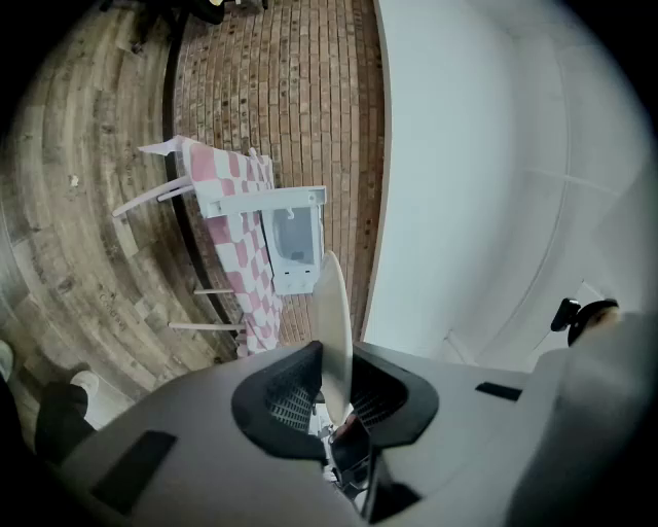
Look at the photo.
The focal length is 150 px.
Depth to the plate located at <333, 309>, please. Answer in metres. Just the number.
0.099
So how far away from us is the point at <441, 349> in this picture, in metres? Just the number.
1.933
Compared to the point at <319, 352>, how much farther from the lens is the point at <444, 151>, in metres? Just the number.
0.641
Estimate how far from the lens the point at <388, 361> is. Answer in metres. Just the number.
0.070
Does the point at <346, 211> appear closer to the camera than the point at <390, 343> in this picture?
Yes.
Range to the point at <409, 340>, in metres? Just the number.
1.622
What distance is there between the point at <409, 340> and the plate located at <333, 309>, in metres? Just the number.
2.003
